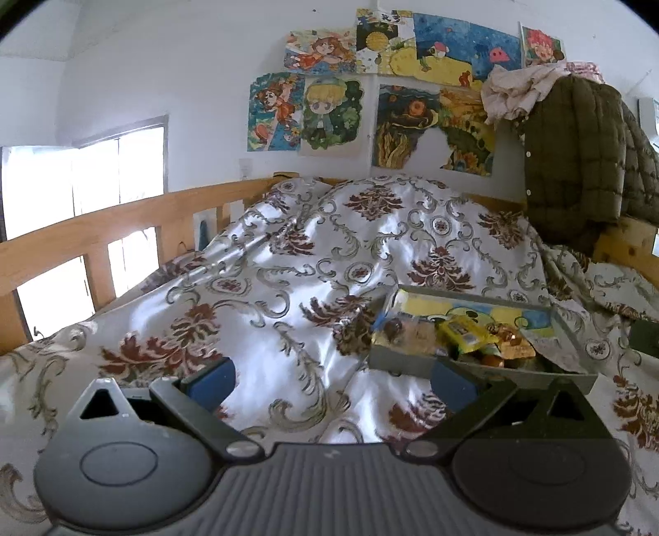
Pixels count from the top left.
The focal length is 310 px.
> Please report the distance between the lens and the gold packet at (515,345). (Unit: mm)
About 376 mm
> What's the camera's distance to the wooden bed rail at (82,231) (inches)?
About 12.2 in
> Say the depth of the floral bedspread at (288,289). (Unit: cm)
About 47.9 cm
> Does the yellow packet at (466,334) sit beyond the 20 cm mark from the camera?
Yes
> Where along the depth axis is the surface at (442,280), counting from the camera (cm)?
About 67.6 cm
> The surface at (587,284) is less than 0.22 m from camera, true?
No
